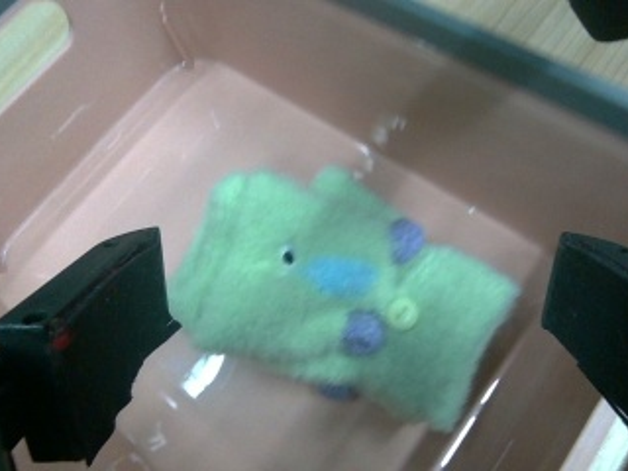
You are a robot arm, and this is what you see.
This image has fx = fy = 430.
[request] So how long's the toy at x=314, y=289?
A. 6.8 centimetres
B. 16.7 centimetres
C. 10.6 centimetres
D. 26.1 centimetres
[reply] C
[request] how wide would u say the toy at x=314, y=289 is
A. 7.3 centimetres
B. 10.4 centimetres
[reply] A
